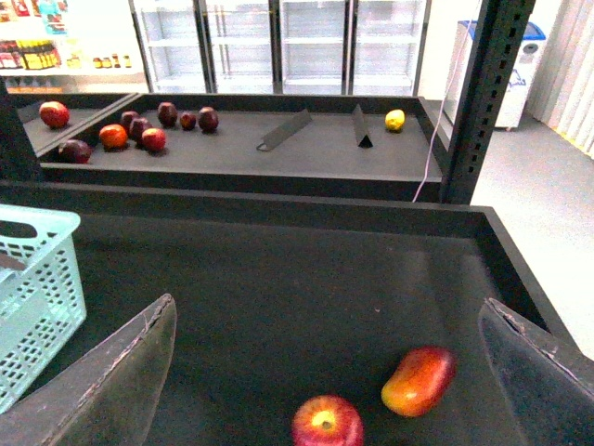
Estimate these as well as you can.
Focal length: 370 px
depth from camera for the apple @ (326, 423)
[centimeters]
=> approx. 40.6cm
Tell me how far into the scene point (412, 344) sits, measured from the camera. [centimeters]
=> approx. 56.4cm
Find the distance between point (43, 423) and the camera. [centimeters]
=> approx. 5.9cm
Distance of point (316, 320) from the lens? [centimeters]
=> approx. 61.0cm
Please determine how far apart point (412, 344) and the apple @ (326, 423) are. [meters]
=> approx. 0.218m
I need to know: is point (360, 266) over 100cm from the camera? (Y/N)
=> N
